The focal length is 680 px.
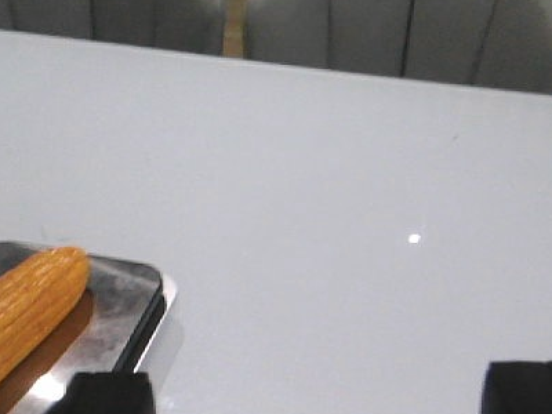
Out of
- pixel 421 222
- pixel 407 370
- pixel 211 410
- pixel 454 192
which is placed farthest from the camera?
pixel 454 192

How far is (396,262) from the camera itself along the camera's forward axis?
0.54 m

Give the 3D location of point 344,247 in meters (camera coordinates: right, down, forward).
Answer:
(0.056, 0.033, 0.552)

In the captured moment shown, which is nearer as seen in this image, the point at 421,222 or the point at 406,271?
the point at 406,271

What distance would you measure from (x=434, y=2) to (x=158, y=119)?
0.55m

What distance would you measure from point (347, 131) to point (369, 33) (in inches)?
17.48

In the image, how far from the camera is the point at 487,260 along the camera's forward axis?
54.3 cm

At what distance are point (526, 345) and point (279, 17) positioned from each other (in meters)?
0.72

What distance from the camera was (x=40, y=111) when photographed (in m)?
0.73

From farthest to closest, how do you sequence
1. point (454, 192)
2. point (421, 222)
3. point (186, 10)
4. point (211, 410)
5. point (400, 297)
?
point (186, 10) → point (454, 192) → point (421, 222) → point (400, 297) → point (211, 410)

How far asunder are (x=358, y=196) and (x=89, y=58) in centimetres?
41.8

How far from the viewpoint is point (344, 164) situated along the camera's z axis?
0.66 m

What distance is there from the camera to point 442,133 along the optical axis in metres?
0.71

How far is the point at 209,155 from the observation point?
66.8 cm

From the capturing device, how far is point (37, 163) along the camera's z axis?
64.6 centimetres

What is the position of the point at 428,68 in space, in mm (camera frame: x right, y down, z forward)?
(247, -224, 1100)

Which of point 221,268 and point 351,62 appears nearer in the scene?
point 221,268

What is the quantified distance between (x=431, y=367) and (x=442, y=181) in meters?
0.24

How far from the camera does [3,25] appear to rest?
116.1 cm

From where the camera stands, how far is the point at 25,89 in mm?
774

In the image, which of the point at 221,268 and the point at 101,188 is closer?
the point at 221,268

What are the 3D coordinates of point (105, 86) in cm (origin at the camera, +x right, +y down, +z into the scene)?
(-19.3, -13.6, 78.6)

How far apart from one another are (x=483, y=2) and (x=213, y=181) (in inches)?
23.97
